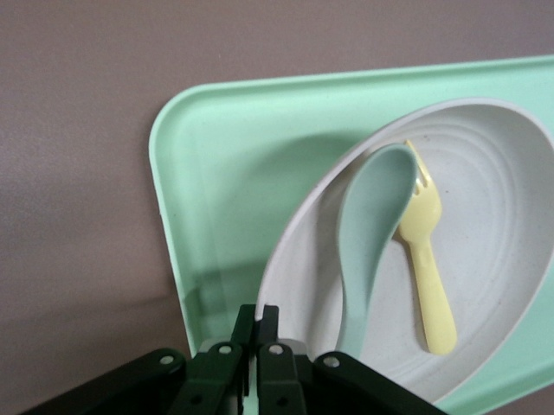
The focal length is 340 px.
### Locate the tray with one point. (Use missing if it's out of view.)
(234, 156)

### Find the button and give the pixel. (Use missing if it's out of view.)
missing

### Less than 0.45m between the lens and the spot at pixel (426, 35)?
Yes

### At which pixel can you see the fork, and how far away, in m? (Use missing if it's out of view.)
(423, 252), 0.20m

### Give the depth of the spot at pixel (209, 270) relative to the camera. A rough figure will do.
Approx. 0.19m

